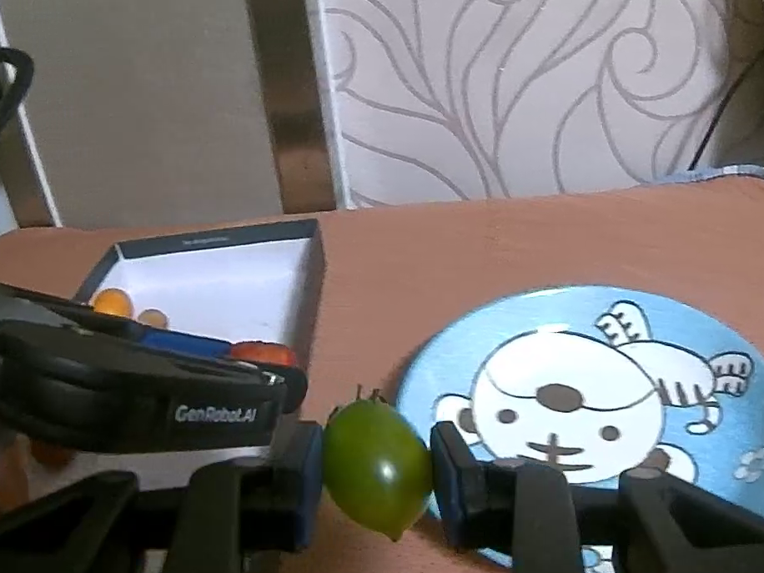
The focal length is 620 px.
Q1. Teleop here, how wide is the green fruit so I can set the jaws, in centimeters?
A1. 3.0 centimeters.

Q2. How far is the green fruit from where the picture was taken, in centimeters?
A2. 13.3 centimeters.

